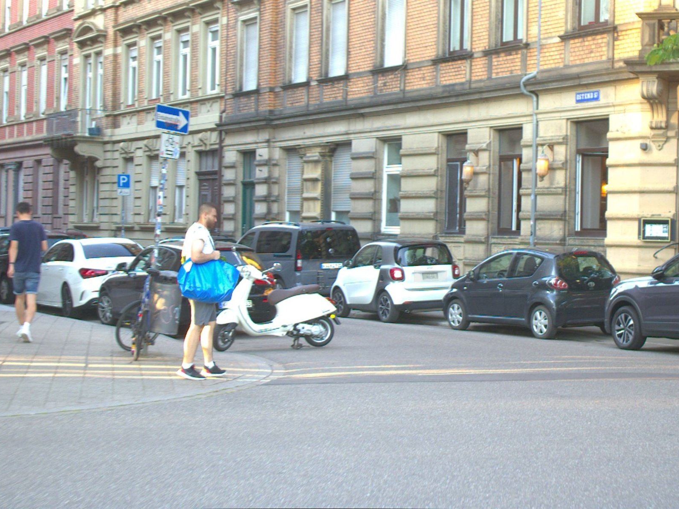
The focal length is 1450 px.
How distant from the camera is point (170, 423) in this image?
38.3 feet

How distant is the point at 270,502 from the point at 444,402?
18.7ft

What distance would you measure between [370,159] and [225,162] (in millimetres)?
8991

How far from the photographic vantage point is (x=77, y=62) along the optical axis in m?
55.7

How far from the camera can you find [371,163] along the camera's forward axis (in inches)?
1389

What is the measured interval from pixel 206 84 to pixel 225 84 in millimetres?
832

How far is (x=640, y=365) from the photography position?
59.0 ft

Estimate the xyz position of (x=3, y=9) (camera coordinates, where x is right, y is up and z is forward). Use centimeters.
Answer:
(-1500, 1085, 6462)

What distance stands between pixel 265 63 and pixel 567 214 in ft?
48.4

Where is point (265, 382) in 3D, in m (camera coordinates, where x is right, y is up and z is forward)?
(-0.80, -1.36, 15.56)

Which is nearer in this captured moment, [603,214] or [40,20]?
[603,214]

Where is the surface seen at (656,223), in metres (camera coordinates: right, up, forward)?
(5.61, 0.55, 25.85)

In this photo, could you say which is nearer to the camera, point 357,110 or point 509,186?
point 509,186

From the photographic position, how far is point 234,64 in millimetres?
42587

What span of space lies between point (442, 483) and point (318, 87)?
29.5 meters

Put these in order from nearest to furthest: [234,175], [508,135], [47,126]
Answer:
[508,135], [234,175], [47,126]

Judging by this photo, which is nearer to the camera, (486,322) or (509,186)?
(486,322)

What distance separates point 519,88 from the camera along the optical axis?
29.5 meters

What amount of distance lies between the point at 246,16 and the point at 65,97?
16.9m

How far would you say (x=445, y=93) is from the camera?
3242 cm

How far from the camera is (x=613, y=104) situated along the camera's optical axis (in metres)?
27.0

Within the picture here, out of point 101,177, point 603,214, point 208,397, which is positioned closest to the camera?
point 208,397

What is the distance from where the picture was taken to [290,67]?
129ft
